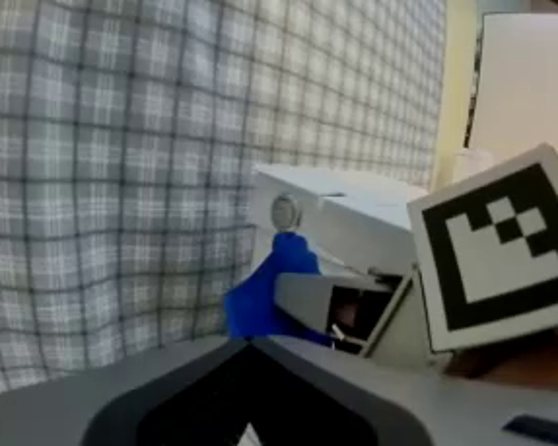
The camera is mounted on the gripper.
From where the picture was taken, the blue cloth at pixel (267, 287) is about 23 centimeters away.
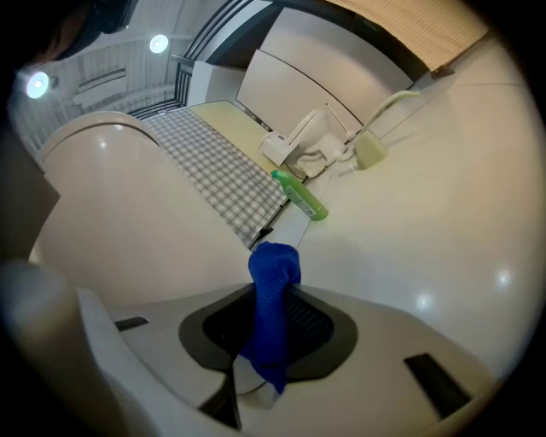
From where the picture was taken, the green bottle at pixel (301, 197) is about 40 centimeters away.
